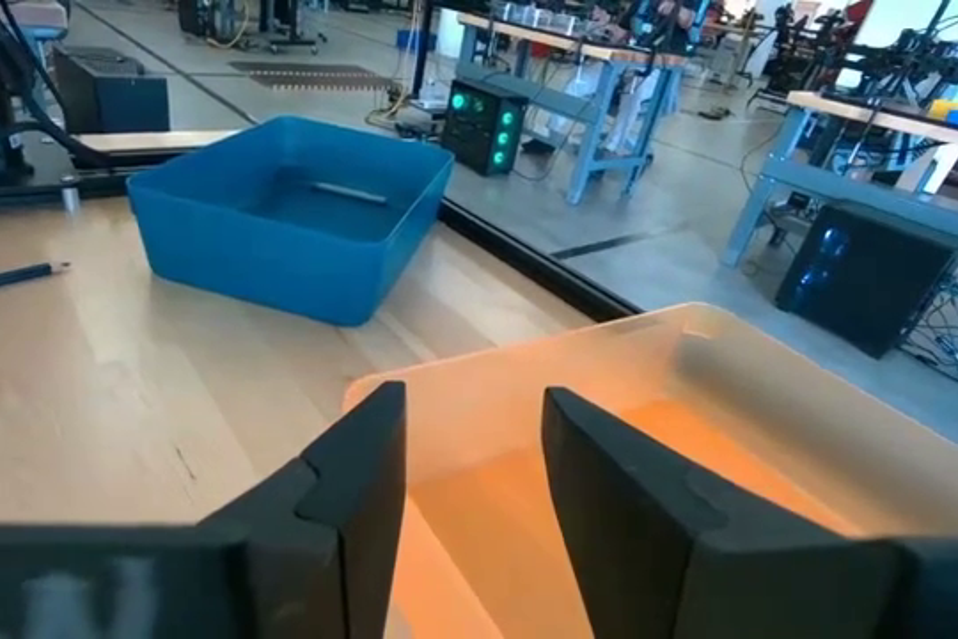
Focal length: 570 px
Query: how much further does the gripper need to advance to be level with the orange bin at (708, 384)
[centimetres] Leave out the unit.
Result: 23.4
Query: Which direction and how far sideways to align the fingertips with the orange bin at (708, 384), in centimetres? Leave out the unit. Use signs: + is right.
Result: 17.6
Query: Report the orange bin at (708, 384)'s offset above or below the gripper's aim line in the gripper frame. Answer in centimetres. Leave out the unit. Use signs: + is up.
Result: -11.5
